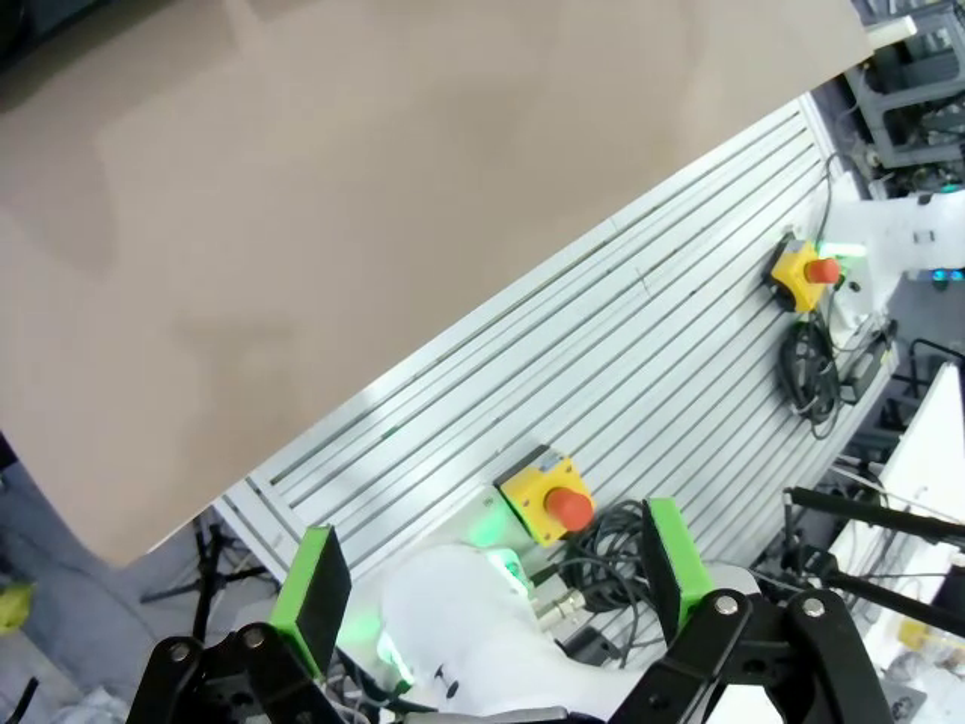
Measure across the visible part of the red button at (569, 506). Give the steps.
Actual size ≈ 4.9 cm
Opposite edges: (552, 491), (588, 523)
Size in pixels = sqrt((588 - 552)^2 + (523 - 491)^2) = 48 px
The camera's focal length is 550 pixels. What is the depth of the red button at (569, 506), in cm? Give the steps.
Distance from the camera = focal length * actual size / size in pixels = 550 * 4.9 / 48 = 56.1 cm
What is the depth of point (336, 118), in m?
0.36
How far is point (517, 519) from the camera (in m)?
0.60
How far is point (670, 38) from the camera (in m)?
0.47
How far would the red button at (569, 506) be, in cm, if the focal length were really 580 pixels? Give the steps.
Distance from the camera = focal length * actual size / size in pixels = 580 * 4.9 / 48 = 59.2 cm
